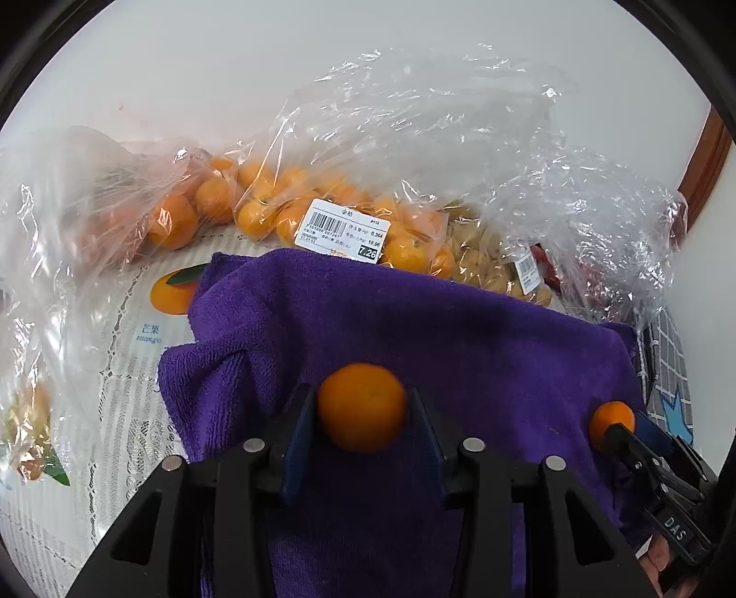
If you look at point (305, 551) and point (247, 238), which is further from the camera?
point (247, 238)

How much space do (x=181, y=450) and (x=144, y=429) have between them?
0.024m

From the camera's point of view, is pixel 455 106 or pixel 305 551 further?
pixel 455 106

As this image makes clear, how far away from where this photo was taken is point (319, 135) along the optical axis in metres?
0.173

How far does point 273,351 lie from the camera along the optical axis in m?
0.118

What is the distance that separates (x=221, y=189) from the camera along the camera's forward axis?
0.582 feet

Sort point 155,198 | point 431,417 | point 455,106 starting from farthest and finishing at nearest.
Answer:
point 455,106, point 155,198, point 431,417

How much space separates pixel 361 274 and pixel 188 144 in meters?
0.187

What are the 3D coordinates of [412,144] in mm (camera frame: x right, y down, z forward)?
(39, -139, 193)

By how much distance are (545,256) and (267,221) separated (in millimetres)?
231

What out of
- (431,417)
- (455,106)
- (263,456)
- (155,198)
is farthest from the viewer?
(455,106)

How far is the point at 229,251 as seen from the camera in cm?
17.8

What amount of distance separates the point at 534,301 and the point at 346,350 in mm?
168

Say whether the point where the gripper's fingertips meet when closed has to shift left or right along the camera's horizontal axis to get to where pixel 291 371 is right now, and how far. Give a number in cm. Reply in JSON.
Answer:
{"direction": "left", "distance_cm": 3.4}

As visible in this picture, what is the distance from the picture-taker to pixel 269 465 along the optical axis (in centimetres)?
7.2

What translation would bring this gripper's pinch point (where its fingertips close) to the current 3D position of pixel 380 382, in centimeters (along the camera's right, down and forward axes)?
(0.7, -1.0, -2.0)

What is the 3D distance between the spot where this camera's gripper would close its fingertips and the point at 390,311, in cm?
4.9

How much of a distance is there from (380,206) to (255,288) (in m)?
0.111

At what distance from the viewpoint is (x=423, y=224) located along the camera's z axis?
0.637ft

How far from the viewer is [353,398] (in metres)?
0.106

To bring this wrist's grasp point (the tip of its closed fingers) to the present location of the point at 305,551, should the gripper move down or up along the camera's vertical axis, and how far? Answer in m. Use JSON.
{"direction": "down", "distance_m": 0.065}

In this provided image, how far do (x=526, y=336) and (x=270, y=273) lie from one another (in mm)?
175

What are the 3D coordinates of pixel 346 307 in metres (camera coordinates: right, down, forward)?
(-0.009, -0.006, 0.150)

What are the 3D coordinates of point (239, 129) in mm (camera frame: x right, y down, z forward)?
(-106, -162, 185)

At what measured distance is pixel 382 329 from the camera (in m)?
0.157

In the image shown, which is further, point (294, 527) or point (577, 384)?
point (577, 384)

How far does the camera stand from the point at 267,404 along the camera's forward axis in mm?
114
